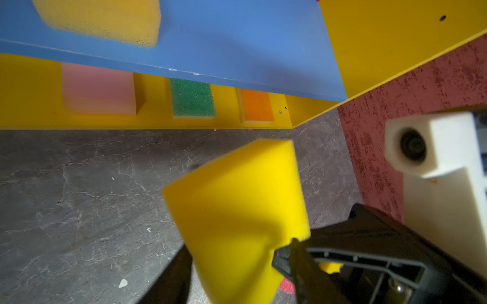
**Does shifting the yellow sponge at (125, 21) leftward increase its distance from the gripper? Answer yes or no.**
Yes

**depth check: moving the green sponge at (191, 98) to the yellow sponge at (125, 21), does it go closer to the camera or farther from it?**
closer

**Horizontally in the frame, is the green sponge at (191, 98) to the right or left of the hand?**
left

